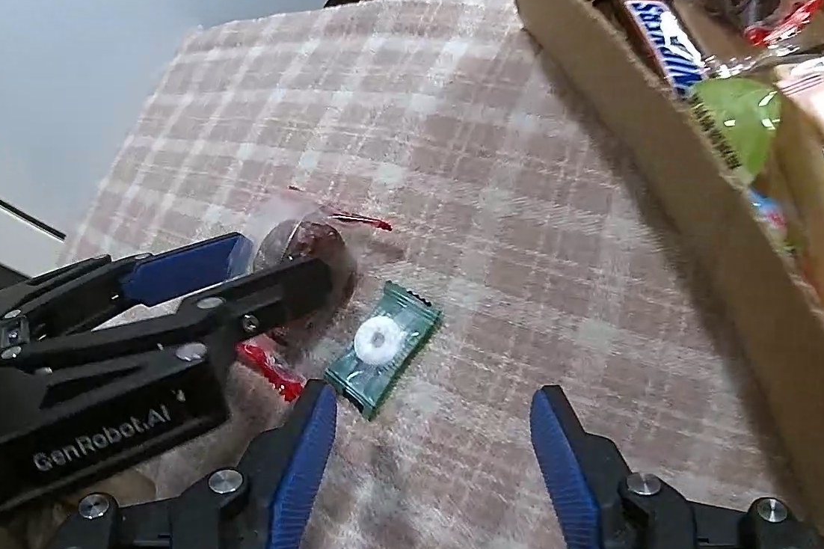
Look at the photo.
[INFO] longest side of the small green packet at (401, 321): 4 cm
[INFO] the small green packet at (401, 321) depth from viewpoint: 16 cm
